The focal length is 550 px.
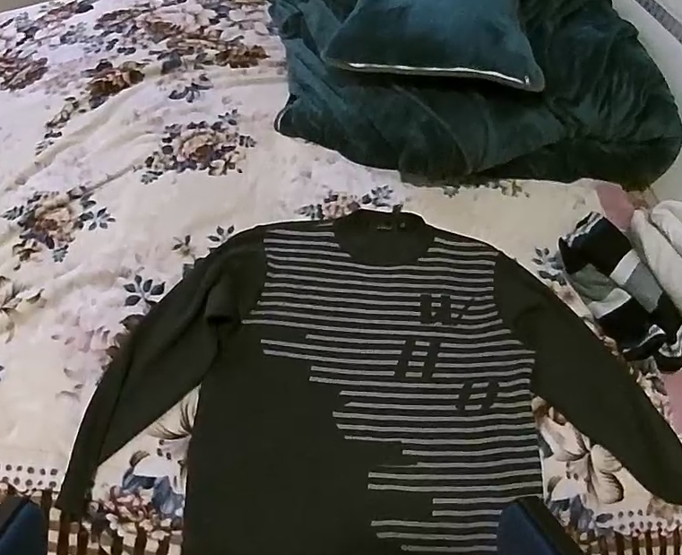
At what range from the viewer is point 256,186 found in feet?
3.189

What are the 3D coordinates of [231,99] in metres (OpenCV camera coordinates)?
(-0.224, -0.385, 1.111)

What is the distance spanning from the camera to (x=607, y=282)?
854 mm

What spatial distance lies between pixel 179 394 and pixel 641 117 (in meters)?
1.037

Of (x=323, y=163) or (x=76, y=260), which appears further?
(x=323, y=163)

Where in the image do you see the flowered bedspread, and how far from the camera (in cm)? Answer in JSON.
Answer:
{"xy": [14, 232], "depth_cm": 84.1}

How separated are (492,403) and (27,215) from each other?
84.5 centimetres

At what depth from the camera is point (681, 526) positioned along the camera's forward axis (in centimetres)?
65.2

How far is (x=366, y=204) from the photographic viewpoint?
0.970 metres

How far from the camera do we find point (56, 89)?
1.116 m

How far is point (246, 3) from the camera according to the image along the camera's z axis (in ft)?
4.541

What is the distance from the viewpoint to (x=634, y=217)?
3.087 feet

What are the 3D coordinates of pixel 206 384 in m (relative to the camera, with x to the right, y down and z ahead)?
(-0.183, 0.146, 0.722)

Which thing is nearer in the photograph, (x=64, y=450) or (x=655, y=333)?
(x=64, y=450)

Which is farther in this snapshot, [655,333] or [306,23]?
[306,23]

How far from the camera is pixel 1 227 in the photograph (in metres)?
0.845

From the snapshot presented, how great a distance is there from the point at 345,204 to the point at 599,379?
1.717 feet

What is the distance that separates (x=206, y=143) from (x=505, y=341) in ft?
2.167
